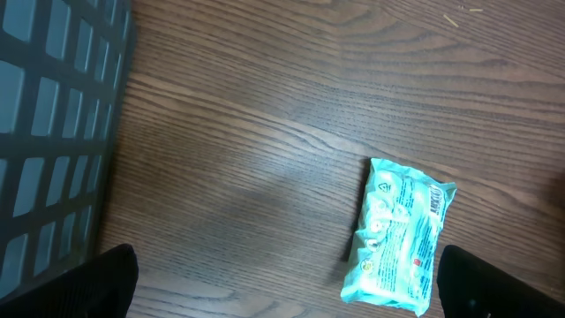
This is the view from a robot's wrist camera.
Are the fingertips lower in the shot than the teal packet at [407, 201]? Yes.
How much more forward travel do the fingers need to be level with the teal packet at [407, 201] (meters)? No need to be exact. Roughly 0.14 m.
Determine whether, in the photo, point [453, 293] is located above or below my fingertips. Below.
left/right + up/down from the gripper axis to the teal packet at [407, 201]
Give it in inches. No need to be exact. Right by 4 in, down by 3 in.
